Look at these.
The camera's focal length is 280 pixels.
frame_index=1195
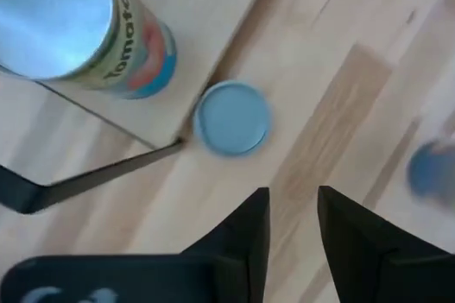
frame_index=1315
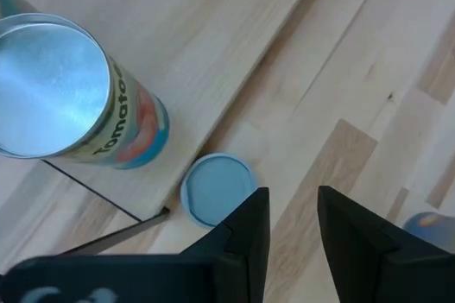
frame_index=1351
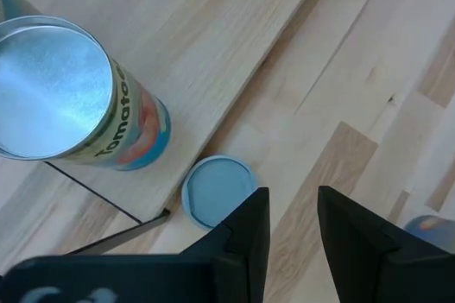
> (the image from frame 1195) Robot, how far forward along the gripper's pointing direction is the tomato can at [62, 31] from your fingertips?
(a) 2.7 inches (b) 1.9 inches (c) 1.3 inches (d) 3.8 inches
(c) 1.3 inches
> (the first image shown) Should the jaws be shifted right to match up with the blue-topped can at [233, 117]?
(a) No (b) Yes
(a) No
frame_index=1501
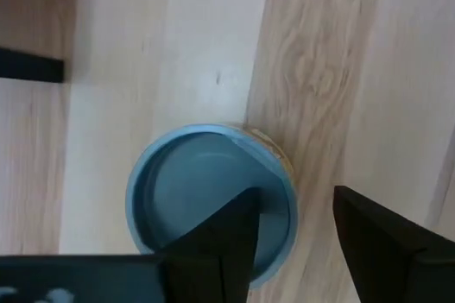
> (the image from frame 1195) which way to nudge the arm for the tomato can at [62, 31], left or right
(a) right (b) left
(b) left
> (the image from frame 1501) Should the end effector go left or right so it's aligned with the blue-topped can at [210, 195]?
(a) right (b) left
(b) left
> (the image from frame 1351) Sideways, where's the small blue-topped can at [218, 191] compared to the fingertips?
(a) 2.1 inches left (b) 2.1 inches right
(a) 2.1 inches left
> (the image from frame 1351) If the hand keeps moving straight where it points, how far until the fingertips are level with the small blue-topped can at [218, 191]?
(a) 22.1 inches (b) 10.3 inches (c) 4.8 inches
(c) 4.8 inches
